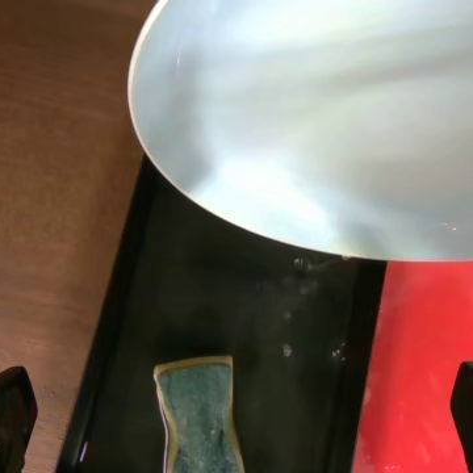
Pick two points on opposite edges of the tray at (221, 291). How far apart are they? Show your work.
Actual size: about 19.3 cm
Opposite edges: (101, 315), (363, 389)
Size in pixels = sqrt((363 - 101)^2 + (389 - 315)^2) = 272 px
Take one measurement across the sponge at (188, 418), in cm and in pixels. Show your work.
Actual size: about 4.6 cm
Opposite edges: (164, 421), (232, 413)
Size in pixels = sqrt((232 - 164)^2 + (421 - 413)^2) = 68 px
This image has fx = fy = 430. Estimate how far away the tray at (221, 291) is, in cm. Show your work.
Distance from the camera = focal length * actual size / size in pixels = 430 * 19.3 / 272 = 30.5 cm
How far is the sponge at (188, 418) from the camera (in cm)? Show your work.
Distance from the camera = focal length * actual size / size in pixels = 430 * 4.6 / 68 = 29.1 cm
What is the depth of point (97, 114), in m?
0.351
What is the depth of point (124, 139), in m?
0.349
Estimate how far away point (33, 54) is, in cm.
35.6
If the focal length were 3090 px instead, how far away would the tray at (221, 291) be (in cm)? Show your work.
Distance from the camera = focal length * actual size / size in pixels = 3090 * 19.3 / 272 = 219.3 cm
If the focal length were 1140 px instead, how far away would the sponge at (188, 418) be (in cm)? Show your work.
Distance from the camera = focal length * actual size / size in pixels = 1140 * 4.6 / 68 = 77.1 cm
